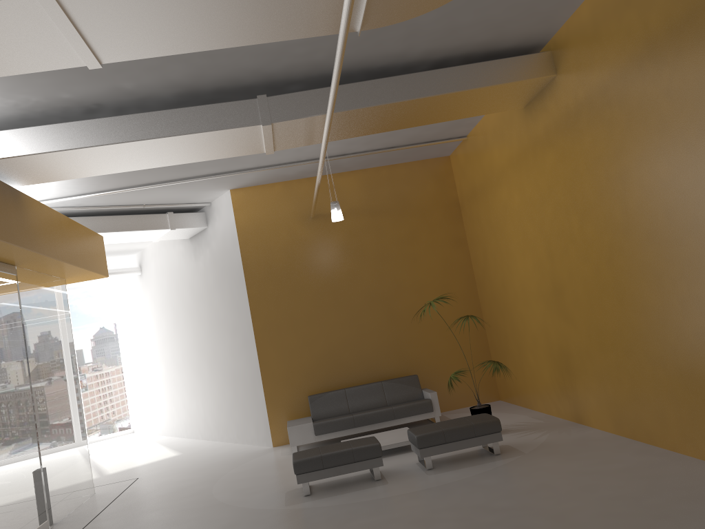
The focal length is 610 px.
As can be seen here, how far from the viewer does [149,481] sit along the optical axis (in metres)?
9.31

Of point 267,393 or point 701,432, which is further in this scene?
point 267,393

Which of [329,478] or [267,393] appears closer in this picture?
[329,478]

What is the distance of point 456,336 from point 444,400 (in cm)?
114

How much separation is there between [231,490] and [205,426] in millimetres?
5142

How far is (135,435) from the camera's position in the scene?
1597cm

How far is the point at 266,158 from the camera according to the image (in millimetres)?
9349

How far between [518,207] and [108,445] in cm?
1172

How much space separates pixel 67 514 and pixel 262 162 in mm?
5607

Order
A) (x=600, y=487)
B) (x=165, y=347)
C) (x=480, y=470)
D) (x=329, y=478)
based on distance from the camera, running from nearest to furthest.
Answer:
(x=600, y=487) < (x=480, y=470) < (x=329, y=478) < (x=165, y=347)

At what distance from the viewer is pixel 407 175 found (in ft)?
36.4

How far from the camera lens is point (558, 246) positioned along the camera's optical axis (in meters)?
7.54

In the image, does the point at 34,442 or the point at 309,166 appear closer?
the point at 34,442

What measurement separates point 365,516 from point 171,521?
245 centimetres

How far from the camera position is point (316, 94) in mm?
6558

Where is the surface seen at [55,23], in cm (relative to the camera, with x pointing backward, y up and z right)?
(-408, 161, -198)

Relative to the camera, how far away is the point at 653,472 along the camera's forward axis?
5409mm

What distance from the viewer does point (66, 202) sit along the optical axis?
9665 mm

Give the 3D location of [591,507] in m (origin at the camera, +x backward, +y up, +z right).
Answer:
(-4.84, -1.92, 1.90)

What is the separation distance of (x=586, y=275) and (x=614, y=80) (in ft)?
7.27

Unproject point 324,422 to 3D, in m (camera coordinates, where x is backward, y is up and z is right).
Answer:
(-9.38, -2.43, -0.43)

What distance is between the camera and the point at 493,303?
33.7ft

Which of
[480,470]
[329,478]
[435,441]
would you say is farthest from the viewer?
[329,478]
